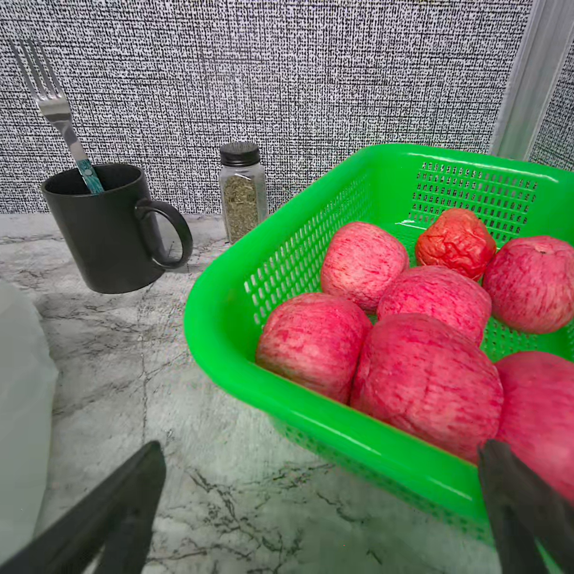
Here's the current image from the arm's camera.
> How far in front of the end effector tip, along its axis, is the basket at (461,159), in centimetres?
33.0
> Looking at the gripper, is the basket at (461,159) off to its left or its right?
right
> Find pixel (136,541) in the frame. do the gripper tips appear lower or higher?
higher
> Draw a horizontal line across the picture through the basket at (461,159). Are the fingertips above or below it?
below
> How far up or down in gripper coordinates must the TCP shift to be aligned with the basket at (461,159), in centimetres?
up 3.6
